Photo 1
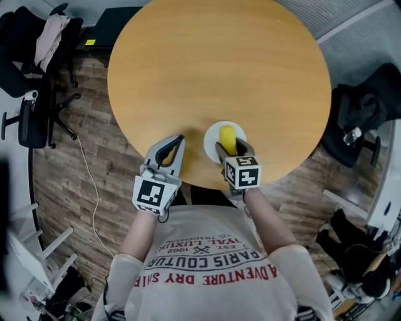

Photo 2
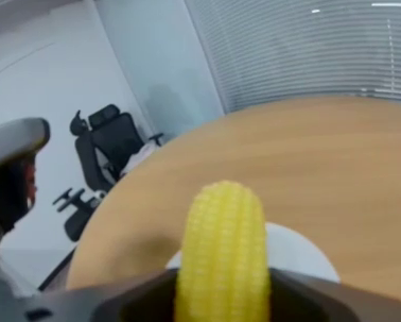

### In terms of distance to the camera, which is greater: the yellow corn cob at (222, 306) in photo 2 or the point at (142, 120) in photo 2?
point at (142, 120) in photo 2

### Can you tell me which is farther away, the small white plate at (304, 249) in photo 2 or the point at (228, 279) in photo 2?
small white plate at (304, 249) in photo 2

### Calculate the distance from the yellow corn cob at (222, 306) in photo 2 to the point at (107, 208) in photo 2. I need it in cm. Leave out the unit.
38.0

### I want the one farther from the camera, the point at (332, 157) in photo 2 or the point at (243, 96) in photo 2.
point at (243, 96) in photo 2

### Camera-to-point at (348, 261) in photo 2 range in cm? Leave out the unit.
8.0

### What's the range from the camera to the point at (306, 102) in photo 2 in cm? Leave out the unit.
54.3

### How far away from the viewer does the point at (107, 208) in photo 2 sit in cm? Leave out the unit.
35.0

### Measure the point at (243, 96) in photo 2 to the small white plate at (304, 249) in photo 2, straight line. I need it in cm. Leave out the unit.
92.6

